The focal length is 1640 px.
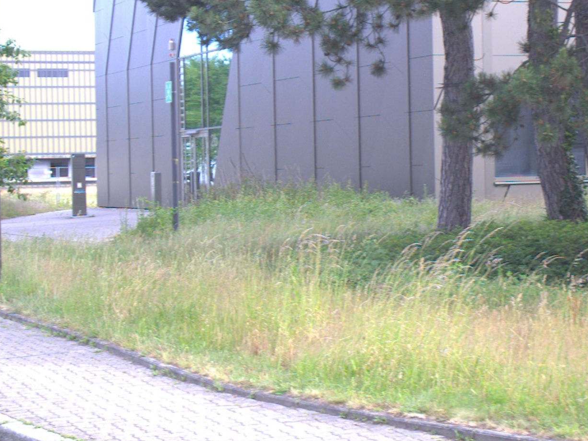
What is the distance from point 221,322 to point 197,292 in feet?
7.59

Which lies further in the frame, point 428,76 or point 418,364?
point 428,76

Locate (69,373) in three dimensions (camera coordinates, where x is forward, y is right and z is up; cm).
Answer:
(1214, -167, -113)

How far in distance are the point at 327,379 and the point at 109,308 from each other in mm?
5074

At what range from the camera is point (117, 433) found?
970 centimetres

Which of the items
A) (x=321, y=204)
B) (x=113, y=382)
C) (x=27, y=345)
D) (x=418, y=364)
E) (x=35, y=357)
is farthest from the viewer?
(x=321, y=204)

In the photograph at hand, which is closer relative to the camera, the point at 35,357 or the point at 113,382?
the point at 113,382

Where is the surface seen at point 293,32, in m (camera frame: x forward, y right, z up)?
(18.87, 0.00, 2.15)

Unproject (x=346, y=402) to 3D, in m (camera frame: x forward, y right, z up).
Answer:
(9.97, 0.32, -1.10)

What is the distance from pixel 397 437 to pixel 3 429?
253 cm

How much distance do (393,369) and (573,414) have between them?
1652mm

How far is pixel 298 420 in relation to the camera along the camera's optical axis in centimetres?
988

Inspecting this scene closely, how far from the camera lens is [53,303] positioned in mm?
16641

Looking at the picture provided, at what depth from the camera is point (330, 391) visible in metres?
10.3

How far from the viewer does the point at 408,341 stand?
10.6 meters

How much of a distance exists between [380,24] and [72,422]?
11.1 meters

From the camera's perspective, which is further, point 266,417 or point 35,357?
point 35,357

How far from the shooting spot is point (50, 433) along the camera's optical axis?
972 centimetres

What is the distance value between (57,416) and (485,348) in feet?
9.11

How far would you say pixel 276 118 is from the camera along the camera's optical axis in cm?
4591

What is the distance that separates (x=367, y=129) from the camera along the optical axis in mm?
40522

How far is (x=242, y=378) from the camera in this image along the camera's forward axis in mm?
11133

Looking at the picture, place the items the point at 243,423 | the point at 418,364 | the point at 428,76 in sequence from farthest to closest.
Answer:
the point at 428,76
the point at 418,364
the point at 243,423
